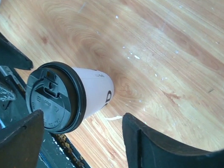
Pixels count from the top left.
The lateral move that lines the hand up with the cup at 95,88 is 12 mm right.
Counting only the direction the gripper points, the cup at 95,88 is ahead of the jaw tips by 70 mm.
